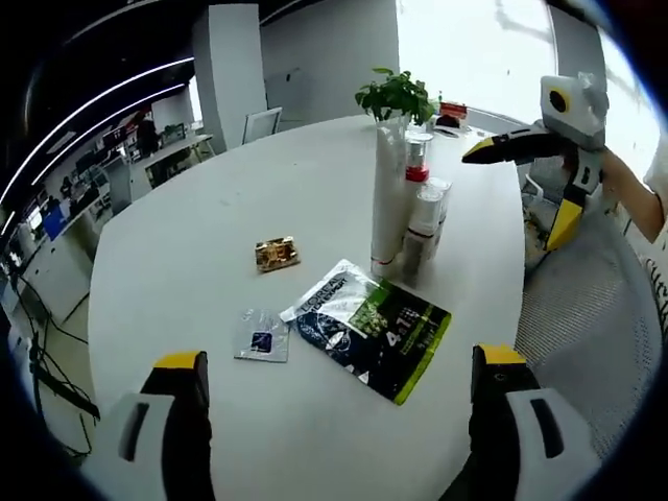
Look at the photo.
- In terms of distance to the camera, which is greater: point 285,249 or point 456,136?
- point 456,136
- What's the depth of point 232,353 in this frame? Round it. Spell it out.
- twenty centimetres
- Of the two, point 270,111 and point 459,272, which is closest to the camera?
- point 459,272
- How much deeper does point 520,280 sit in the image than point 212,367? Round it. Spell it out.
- six centimetres
